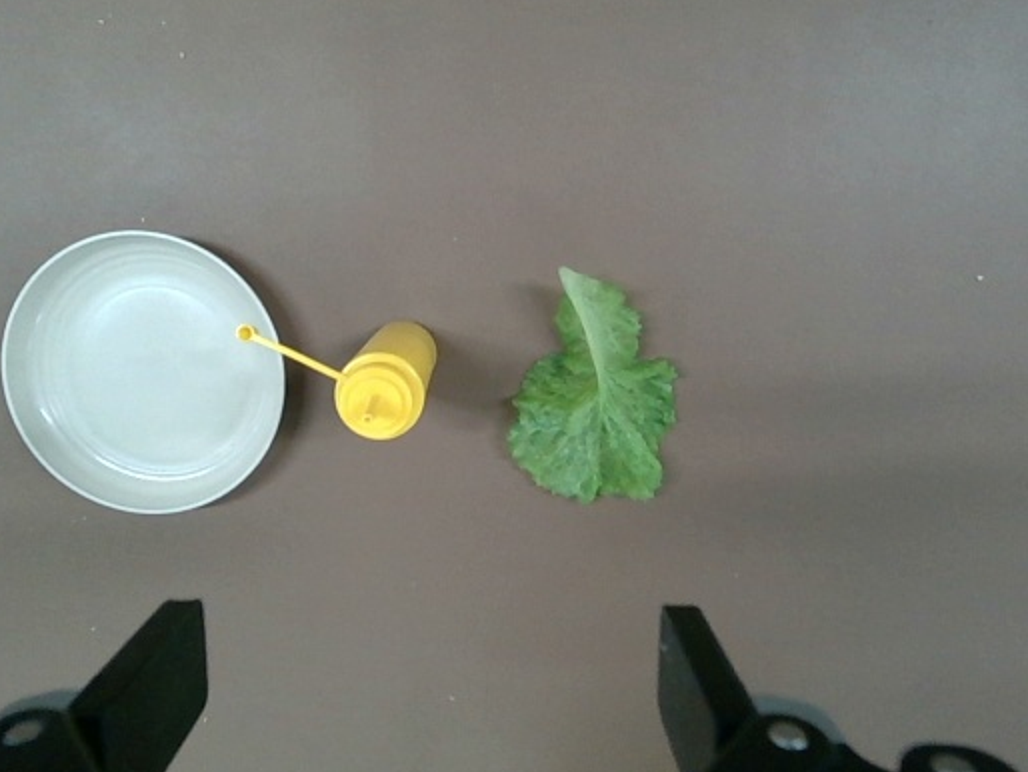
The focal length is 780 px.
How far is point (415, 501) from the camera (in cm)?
56.4
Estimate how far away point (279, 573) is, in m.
0.574
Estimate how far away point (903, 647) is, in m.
0.568
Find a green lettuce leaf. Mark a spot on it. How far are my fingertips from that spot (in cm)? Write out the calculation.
Where the fingertips would meet: at (439, 623), depth ≈ 16.4 cm
Green lettuce leaf: at (595, 403), depth ≈ 52.7 cm
Ahead = object depth − fingertip depth = 52.7 − 16.4 = 36.3 cm
Right of the fingertips ≈ 8.1 cm
Down from the fingertips ≈ -1.8 cm
Distance = √(ahead² + right² + down²) = √(36.3² + 8.1² + (-1.8)²) = 37.2 cm
